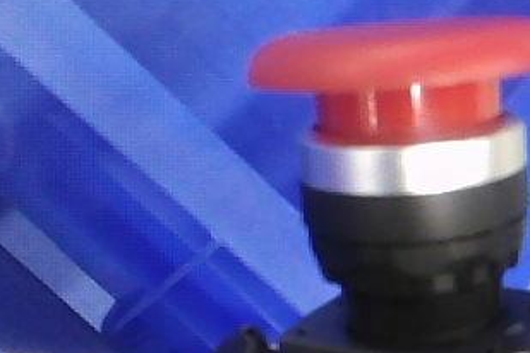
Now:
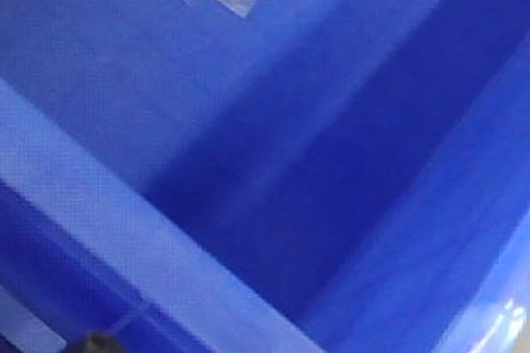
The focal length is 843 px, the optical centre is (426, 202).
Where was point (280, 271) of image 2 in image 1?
hidden
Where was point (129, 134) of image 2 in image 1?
[182, 91]
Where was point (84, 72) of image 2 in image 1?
[138, 26]
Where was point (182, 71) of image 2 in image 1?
[237, 28]
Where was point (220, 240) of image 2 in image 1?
hidden
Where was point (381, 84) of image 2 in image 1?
hidden
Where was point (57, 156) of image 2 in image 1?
[126, 84]
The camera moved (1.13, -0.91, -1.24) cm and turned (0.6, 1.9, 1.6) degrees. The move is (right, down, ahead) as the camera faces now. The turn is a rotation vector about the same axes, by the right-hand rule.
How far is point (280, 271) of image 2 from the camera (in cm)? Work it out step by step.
Same point in image 1: hidden, so can't triangulate
Depth by eye: about 33.8 cm
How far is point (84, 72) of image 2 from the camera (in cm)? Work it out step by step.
Same point in image 1: (138, 26)
Lens distortion: small
Without the rotation = (138, 26) rotated by (-0.6, -1.9, -1.6) degrees = (102, 42)
Disparity in y = 42 - 72 = -30 px
Pixels from centre = 42 - 202 = -160 px
Depth = (focal length * move down - pixels from centre * move ahead) / disparity = (843 * (-0.91) - (-160) * (-1.24)) / (-30) = (-767.13 - 198.4) / (-30) = -965.53 / (-30) = 32.2 cm
